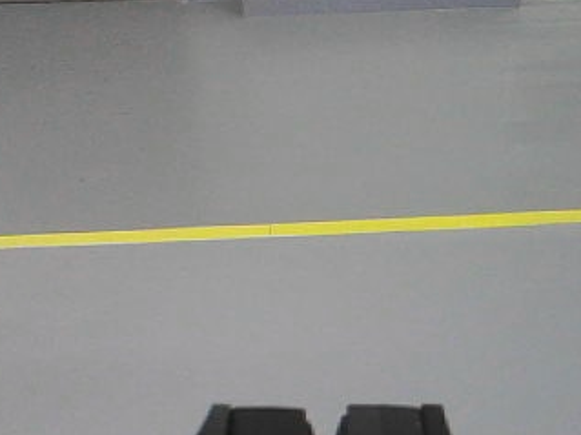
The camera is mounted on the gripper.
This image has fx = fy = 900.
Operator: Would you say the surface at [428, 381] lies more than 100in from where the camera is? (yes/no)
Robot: No
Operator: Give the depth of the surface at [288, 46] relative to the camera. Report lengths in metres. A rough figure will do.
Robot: Close to 2.84m.
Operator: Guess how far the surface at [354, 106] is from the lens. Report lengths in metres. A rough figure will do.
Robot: It's 2.42m away.
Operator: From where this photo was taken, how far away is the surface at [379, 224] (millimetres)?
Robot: Approximately 1883mm.
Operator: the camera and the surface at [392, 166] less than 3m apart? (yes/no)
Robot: Yes
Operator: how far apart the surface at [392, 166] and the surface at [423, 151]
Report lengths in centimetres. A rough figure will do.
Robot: My estimate is 11cm.
